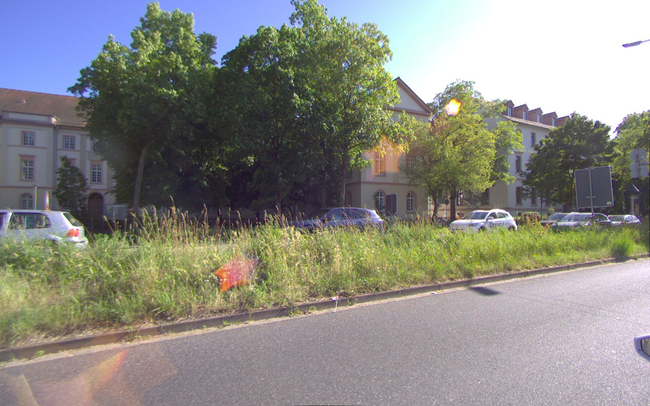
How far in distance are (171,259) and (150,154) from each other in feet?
60.9

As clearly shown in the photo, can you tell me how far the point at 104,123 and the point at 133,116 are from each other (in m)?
1.55

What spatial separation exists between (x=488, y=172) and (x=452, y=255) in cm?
3691

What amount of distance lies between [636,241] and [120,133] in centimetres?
2444

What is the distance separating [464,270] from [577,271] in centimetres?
327

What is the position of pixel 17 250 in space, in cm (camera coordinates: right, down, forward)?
(-433, 61, 465)

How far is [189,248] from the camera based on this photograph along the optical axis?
548 cm

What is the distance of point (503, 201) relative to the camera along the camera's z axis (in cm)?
4530

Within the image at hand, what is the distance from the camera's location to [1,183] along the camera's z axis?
1623 inches

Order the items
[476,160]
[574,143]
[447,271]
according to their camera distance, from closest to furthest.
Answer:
[447,271] → [476,160] → [574,143]

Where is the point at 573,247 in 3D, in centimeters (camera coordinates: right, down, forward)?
(757, 125, 1023)

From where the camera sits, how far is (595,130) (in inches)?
1308

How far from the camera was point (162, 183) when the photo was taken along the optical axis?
907 inches

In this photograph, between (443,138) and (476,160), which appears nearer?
(476,160)

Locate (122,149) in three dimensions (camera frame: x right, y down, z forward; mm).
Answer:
(-11918, -3138, 19397)

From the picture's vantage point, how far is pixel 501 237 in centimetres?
974

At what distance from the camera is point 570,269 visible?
8.26 meters

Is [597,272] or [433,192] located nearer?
[597,272]

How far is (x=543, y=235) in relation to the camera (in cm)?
955

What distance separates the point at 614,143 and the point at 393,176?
2653cm

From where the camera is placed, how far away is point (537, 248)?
9.08 meters

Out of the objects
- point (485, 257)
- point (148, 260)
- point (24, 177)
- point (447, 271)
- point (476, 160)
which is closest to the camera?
point (148, 260)

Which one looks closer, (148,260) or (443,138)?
(148,260)
